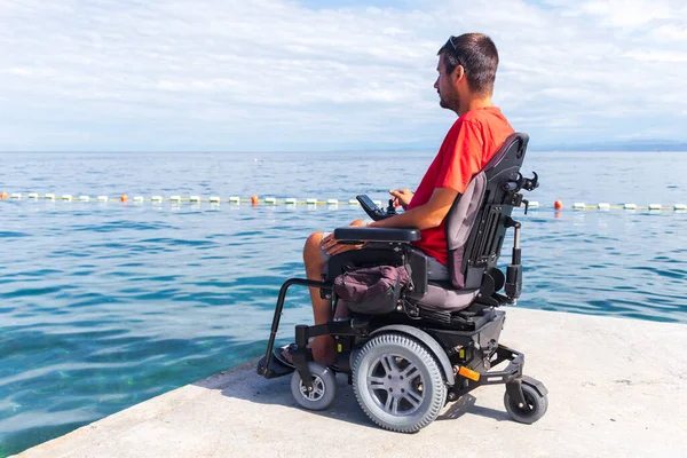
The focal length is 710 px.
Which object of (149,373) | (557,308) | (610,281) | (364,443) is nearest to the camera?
(364,443)

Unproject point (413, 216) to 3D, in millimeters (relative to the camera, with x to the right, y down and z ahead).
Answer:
(348, -59, 3484)

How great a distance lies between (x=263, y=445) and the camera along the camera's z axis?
10.9 feet

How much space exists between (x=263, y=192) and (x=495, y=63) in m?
29.3

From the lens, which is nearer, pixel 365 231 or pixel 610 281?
pixel 365 231

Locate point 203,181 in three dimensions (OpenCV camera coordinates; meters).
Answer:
(-8.36, -2.83, 42.03)

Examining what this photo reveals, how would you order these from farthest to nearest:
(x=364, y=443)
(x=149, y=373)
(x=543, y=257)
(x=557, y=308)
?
(x=543, y=257)
(x=557, y=308)
(x=149, y=373)
(x=364, y=443)

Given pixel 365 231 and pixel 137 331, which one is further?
pixel 137 331

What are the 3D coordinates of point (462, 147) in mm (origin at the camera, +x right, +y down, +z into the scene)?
(573, -396, 3410)

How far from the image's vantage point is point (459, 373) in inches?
140

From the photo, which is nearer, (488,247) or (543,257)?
(488,247)

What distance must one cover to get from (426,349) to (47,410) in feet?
11.0

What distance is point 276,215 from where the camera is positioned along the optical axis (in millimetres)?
21500

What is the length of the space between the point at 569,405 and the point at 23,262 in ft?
36.6

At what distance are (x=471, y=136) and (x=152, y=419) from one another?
7.19 ft

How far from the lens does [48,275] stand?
11.2 metres

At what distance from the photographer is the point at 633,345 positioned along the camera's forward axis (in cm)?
503

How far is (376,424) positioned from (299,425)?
39 centimetres

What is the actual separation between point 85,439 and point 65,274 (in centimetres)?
836

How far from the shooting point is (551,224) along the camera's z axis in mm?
19312

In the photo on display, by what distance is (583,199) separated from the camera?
29.3 meters

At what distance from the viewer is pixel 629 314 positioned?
9.05 metres

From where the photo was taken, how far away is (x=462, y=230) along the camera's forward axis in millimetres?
3469
